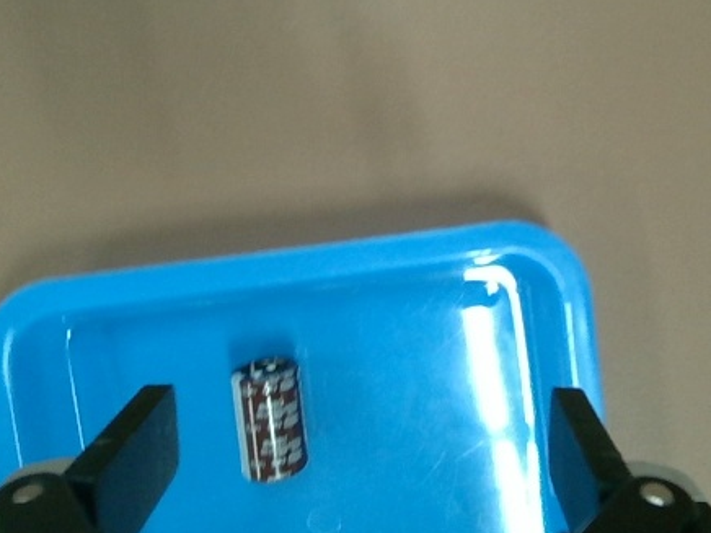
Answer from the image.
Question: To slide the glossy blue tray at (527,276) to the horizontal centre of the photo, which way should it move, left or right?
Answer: left

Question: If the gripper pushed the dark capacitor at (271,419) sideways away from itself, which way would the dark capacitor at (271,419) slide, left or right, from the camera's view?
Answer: left

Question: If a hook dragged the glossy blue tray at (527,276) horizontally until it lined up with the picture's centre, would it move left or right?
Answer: left

